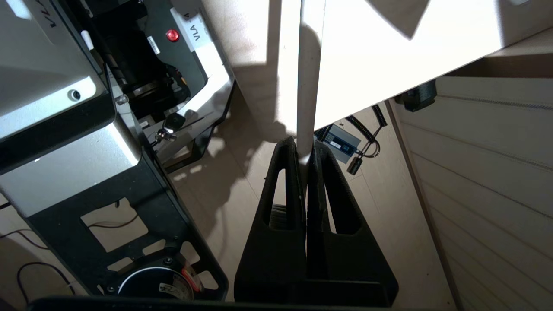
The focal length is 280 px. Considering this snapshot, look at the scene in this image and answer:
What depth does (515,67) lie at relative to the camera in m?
0.200

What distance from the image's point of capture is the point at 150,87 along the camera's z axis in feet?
2.369

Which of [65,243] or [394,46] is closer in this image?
[394,46]

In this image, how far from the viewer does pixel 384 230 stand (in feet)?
3.642

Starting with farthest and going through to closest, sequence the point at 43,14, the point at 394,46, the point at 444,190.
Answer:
the point at 444,190
the point at 43,14
the point at 394,46

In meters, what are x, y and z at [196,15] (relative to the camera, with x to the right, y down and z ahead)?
(-0.180, -0.306, 0.630)

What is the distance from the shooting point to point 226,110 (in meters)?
0.690

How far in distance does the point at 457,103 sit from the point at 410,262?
2.617 ft

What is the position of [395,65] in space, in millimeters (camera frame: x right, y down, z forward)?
(90, -66, 214)

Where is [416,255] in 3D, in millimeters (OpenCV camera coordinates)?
(578, 429, 1152)

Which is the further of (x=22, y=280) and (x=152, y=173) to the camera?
(x=22, y=280)

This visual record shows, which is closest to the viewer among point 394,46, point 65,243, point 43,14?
point 394,46

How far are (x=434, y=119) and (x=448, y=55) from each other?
0.598m

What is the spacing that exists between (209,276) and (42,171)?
0.225m

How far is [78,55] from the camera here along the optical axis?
0.936 ft

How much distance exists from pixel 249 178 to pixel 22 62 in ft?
2.501

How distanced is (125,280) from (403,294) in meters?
1.276

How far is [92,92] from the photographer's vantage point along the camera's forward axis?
0.290 m

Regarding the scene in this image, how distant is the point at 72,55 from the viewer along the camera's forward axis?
0.275 m

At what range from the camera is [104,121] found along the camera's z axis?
0.295 metres

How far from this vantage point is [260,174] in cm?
95.1

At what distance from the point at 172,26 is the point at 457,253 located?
1.189m
